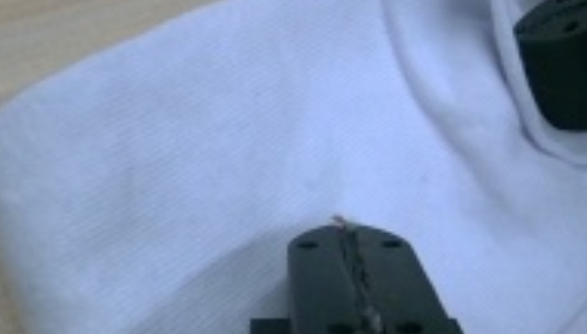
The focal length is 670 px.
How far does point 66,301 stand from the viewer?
8.0 cm

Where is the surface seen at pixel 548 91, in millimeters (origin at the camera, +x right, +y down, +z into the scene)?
(46, -13, 124)

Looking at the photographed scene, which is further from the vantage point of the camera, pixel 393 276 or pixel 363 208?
pixel 363 208

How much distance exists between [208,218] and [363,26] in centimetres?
4.7

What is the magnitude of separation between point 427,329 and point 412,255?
18mm

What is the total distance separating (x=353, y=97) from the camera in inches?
4.48

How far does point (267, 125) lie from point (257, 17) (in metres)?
0.02

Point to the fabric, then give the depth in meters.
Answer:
[254, 190], 0.098 meters

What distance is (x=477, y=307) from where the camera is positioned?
0.11 metres

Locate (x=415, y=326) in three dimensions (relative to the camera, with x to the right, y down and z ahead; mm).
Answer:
(14, 18, 74)

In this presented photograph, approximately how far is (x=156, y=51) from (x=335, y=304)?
1.68 inches

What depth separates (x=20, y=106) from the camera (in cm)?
8.3

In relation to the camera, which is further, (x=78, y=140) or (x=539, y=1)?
(x=539, y=1)

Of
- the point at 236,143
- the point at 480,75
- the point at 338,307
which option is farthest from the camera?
the point at 480,75

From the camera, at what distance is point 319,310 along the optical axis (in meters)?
0.08

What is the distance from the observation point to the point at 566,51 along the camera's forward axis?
0.13m

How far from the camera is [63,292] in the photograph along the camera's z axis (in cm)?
8.0

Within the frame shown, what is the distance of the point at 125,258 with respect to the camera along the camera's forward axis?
0.09 meters
